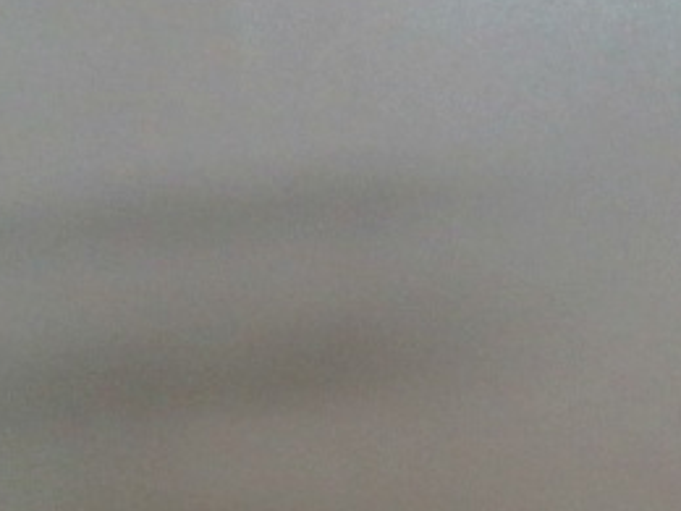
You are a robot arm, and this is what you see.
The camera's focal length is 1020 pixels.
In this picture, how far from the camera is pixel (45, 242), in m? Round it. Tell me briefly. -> The depth of pixel (45, 242) is 0.66 m.
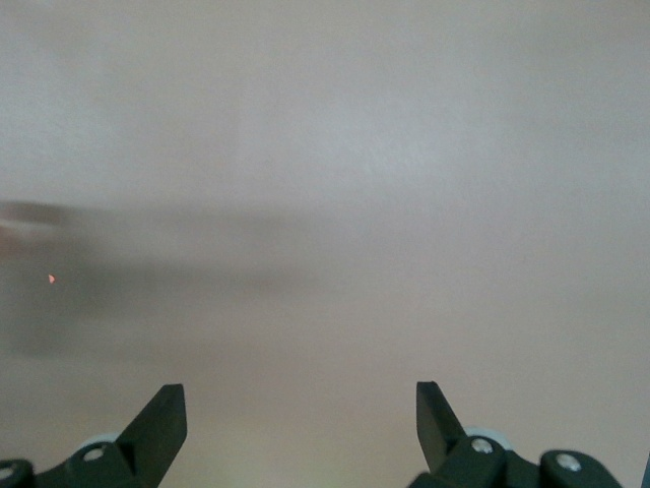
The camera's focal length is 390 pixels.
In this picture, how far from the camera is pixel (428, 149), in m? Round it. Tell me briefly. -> The depth of pixel (428, 149) is 0.60 m.
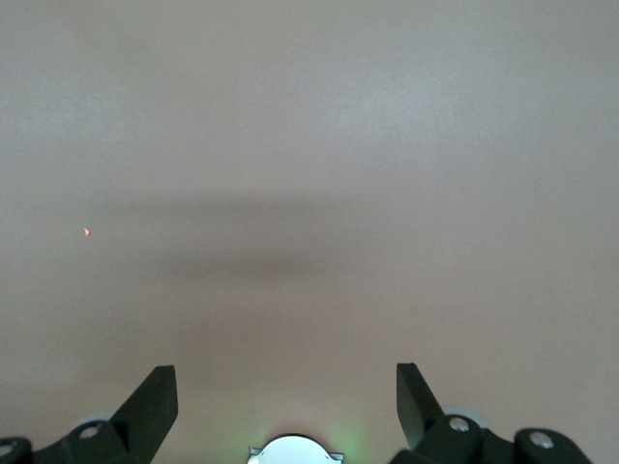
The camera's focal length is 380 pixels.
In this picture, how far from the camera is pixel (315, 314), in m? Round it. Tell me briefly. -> The depth of pixel (315, 314) is 0.66 m.
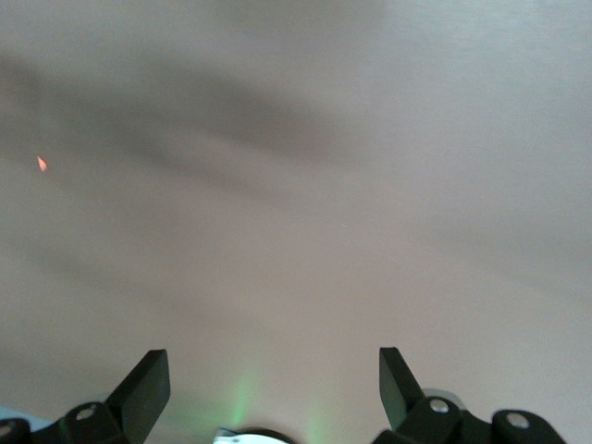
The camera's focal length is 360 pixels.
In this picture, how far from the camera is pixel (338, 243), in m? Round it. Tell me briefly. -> The depth of pixel (338, 243) is 0.37 m.
